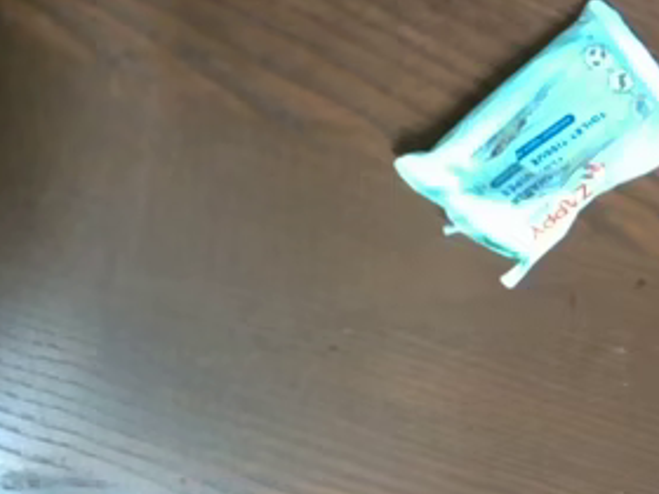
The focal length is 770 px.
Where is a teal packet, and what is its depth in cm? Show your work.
Position in the image: (584, 123)
Endpoints: (457, 232), (658, 65)
Span in pixels = sqrt((658 - 457)^2 + (232 - 65)^2) = 261 px
True span: about 11.9 cm
Depth = focal length * true span / span in pixels = 770 * 11.9 / 261 = 35.1 cm
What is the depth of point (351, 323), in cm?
36.6
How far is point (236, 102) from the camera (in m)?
0.34
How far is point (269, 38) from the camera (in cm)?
34.4
